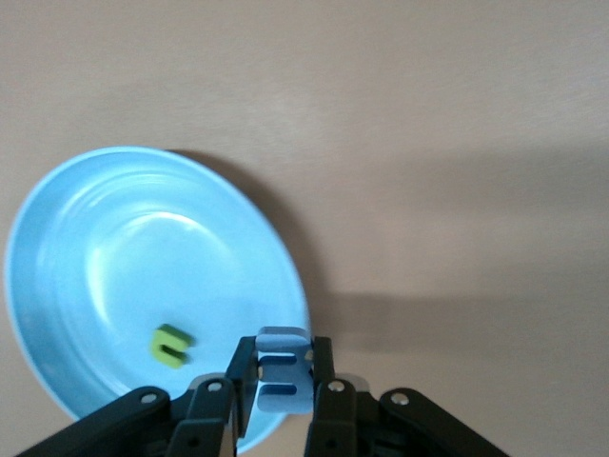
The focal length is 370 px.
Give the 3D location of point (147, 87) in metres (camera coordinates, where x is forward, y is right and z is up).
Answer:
(0.214, -0.093, 0.085)

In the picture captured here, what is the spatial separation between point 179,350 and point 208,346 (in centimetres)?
1.8

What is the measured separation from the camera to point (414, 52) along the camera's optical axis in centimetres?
18.1

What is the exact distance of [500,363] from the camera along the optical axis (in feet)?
0.67

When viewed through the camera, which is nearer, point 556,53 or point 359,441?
point 359,441

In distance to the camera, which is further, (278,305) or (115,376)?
(115,376)

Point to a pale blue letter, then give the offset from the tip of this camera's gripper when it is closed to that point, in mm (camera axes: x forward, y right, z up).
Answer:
(283, 371), offset (-14, 0, 6)

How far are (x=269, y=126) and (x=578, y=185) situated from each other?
158 millimetres

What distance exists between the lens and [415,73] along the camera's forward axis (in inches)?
7.19

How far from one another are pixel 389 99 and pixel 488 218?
0.08 m

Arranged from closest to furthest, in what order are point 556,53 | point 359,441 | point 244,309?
point 359,441
point 556,53
point 244,309

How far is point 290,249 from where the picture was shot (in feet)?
0.70

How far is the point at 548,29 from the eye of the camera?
16.7cm

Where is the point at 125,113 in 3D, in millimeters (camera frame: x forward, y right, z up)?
(221, -110, 72)

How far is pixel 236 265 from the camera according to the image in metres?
0.22

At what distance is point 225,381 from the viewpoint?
120 millimetres

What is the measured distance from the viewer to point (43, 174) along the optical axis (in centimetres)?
24.3

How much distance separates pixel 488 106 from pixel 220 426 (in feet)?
0.58
